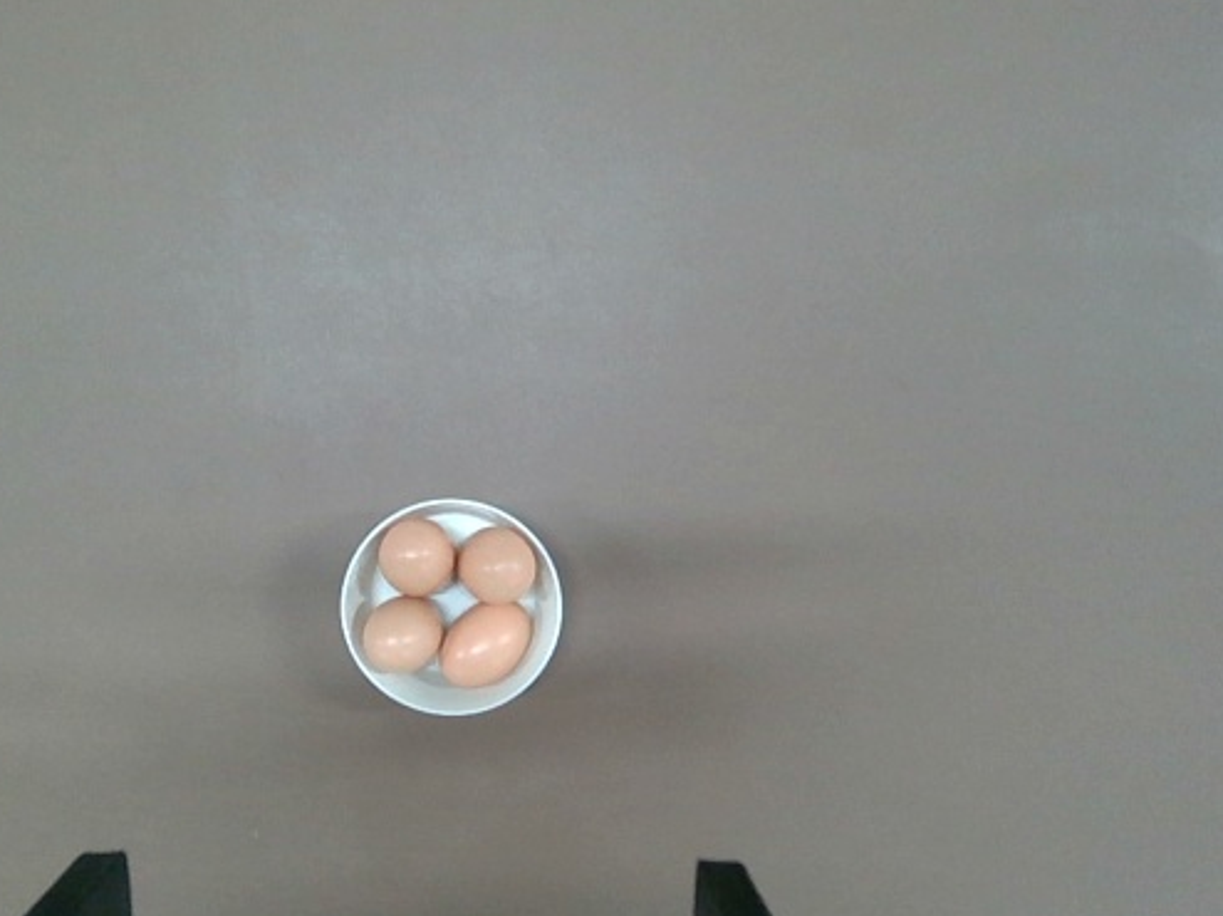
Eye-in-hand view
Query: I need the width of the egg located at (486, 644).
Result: 4.6 cm
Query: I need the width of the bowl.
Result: 12.2 cm
